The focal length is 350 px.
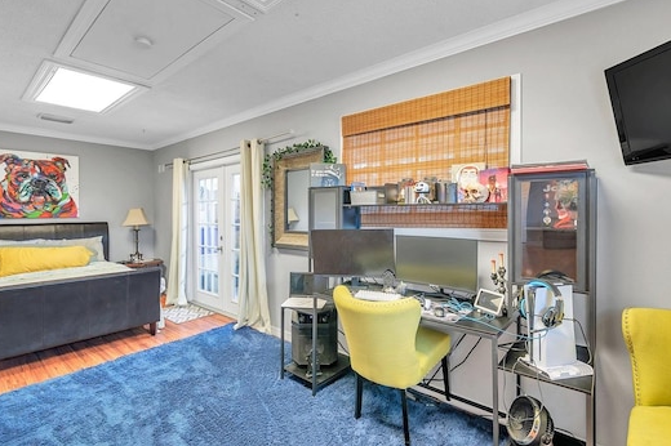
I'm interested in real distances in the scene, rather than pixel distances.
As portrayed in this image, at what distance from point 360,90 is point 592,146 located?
1.72 metres

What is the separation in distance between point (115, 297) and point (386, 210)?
2876 millimetres

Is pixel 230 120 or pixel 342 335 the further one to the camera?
pixel 230 120

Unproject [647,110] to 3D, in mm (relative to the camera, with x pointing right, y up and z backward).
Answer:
(1434, 523, -1576)

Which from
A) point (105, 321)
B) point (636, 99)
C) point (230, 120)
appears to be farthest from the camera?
point (230, 120)

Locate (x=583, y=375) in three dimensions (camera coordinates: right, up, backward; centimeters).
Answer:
(113, -69, -162)

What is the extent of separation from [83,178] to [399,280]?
5011 mm

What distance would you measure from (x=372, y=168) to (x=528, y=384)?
1.80m

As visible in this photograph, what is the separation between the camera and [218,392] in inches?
103

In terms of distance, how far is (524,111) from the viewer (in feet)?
6.85

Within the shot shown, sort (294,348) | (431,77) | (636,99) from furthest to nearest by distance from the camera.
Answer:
(294,348), (431,77), (636,99)

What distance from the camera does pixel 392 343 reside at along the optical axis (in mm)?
1923

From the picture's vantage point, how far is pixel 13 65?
102 inches

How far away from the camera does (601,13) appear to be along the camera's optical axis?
181 cm

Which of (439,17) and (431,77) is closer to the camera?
(439,17)

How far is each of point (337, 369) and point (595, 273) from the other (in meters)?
1.92

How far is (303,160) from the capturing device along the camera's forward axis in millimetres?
3345

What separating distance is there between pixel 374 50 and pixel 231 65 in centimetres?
112

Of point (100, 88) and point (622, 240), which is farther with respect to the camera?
point (100, 88)

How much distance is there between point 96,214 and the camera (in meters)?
5.19

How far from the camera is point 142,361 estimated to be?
10.4ft

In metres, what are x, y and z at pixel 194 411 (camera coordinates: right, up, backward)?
(-0.95, -1.27, -2.39)

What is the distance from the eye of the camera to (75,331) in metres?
3.31
